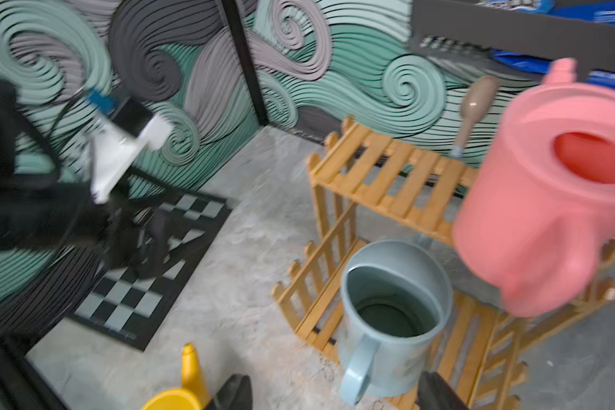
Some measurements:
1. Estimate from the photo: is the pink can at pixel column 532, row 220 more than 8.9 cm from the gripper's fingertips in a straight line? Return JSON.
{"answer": true}
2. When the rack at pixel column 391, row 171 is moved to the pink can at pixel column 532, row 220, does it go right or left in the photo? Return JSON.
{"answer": "right"}
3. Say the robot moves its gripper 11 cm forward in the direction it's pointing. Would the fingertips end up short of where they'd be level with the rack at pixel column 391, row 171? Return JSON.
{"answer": true}
